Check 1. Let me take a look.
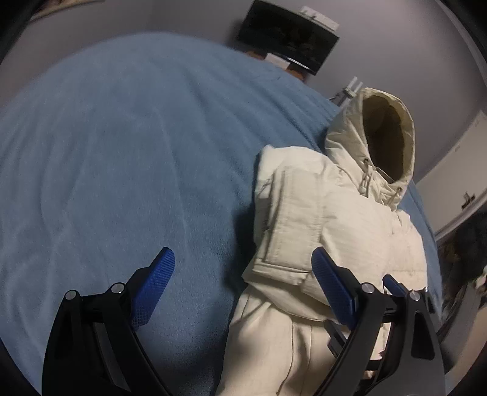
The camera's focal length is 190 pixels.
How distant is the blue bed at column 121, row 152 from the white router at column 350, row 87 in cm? 177.3cm
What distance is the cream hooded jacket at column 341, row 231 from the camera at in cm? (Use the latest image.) 16.3cm
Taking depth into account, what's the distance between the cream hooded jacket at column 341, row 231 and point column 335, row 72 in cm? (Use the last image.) 166.4cm
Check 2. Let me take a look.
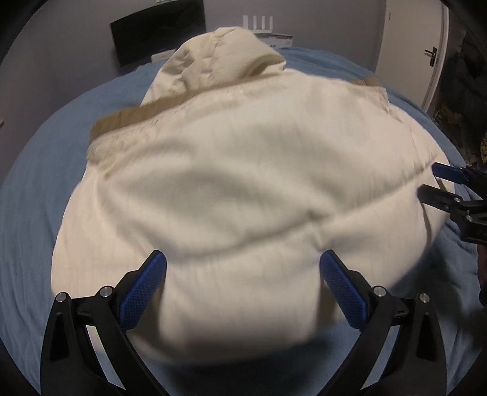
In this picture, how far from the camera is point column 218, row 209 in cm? 11.8cm
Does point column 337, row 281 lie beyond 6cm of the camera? yes
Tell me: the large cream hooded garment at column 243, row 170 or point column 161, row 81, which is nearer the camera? the large cream hooded garment at column 243, row 170
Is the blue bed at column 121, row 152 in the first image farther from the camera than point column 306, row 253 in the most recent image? yes
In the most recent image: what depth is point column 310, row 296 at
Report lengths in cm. 10.0cm
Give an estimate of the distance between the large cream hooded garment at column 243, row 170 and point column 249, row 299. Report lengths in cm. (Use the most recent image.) 7.9cm
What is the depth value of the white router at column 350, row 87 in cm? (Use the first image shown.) 124.4cm
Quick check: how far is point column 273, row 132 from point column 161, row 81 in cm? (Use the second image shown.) 24.4cm
